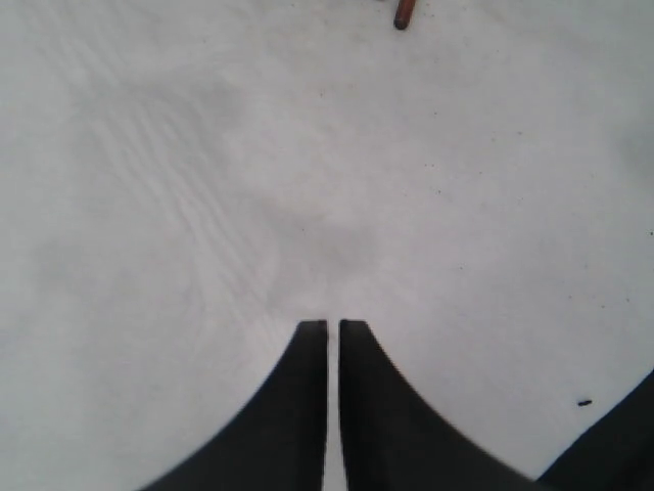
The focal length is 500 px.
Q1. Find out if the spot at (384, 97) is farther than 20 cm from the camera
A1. Yes

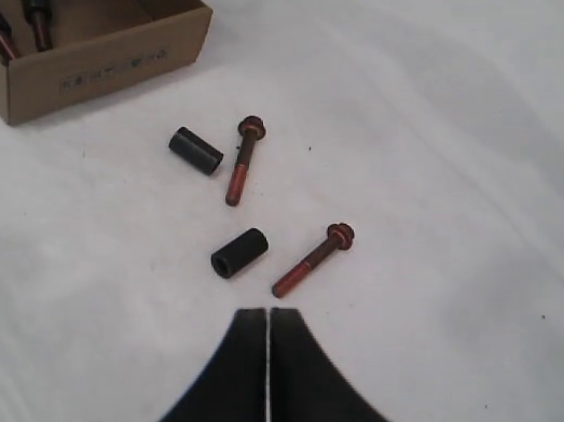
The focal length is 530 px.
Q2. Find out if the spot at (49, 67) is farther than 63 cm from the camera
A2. No

